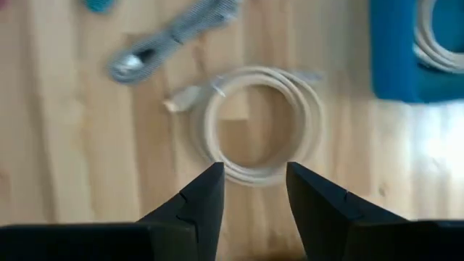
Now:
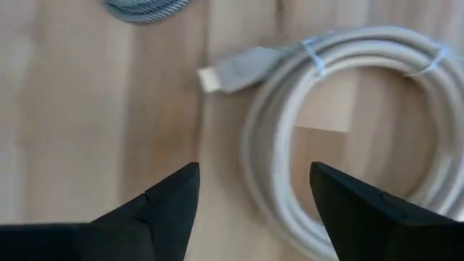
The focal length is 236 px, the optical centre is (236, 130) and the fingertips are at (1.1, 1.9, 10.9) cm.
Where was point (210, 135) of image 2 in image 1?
[178, 135]
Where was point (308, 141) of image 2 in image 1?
[227, 127]
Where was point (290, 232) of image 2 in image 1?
[230, 175]
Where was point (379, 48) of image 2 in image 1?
[250, 78]
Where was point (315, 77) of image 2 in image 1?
[222, 97]
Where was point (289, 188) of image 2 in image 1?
[220, 151]
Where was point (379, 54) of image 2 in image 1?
[252, 81]
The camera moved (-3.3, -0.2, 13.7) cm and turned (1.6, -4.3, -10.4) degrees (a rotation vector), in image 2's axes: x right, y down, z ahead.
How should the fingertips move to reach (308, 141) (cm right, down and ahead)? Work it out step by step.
Same point in image 1: (227, 127)
Lens distortion: small
Without the rotation = (227, 127) rotated by (-1.6, 4.3, 10.4) degrees = (245, 134)
Parallax in x = 245 - 308 = -63 px
Pixels from centre = 245 - 236 = 9 px
Depth = (focal length · move right - pixels from centre · move ahead) / parallax = (236 · (-3.3) - 9 · 13.7) / (-63) = (-778.8 - 123.3) / (-63) = -902.1 / (-63) = 14.3 cm
Right of the camera = (x - centre x) · depth / focal length = (308 - 236) · 14.3 / 236 = 4.4 cm
Down from the camera = (y - centre y) · depth / focal length = (141 - 130) · 14.3 / 236 = 0.7 cm
From the fingertips = (right, down, depth) - fingertips = (4.4, 0.7, 14.3) - (1.1, 1.9, 10.9) = (3.3, -1.2, 3.4) cm
Is that point where the fingertips would close? no
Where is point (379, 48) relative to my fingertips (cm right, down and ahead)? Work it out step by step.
Same point in image 1: (250, 78)
Lens distortion: small
Without the rotation = (250, 78) rotated by (-1.6, 4.3, 10.4) degrees = (276, 89)
Parallax in x = 276 - 379 = -103 px
Pixels from centre = 276 - 236 = 40 px
Depth = (focal length · move right - pixels from centre · move ahead) / parallax = (236 · (-3.3) - 40 · 13.7) / (-103) = (-778.8 - 548) / (-103) = -1326.8 / (-103) = 12.9 cm
Right of the camera = (x - centre x) · depth / focal length = (379 - 236) · 12.9 / 236 = 7.8 cm
Down from the camera = (y - centre y) · depth / focal length = (48 - 130) · 12.9 / 236 = -4.5 cm
From the fingertips = (right, down, depth) - fingertips = (7.8, -4.5, 12.9) - (1.1, 1.9, 10.9) = (6.7, -6.4, 2.0) cm
Is that point where the fingertips would close? no
